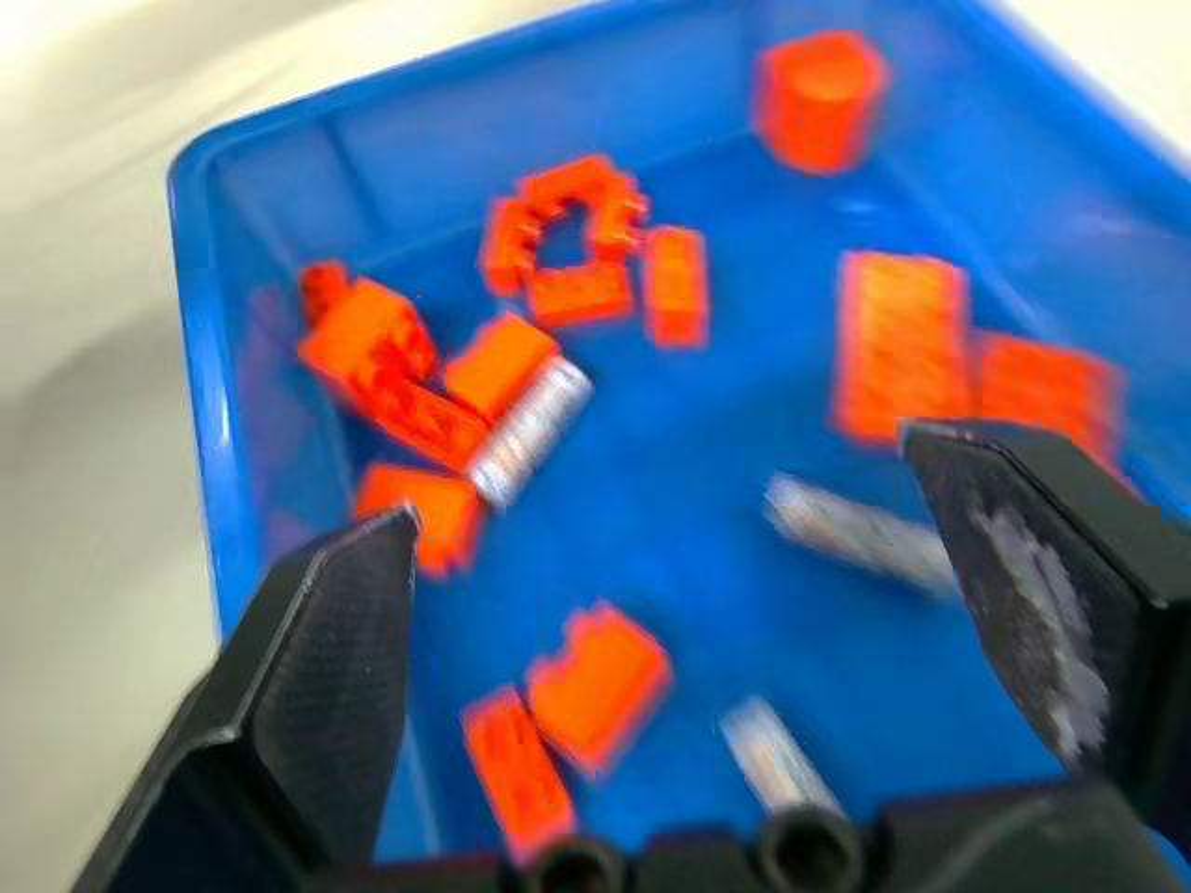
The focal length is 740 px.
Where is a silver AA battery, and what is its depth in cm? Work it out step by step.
Pixel: (869, 538)
Opposite edges: (853, 562), (873, 508)
Span in pixels = sqrt((873 - 853)^2 + (562 - 508)^2) = 58 px
Actual span ≈ 1.5 cm
Distance from the camera = focal length * actual span / span in pixels = 740 * 1.5 / 58 = 19.1 cm
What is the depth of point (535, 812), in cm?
16.1
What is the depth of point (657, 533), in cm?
19.3
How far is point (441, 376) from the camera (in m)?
0.225
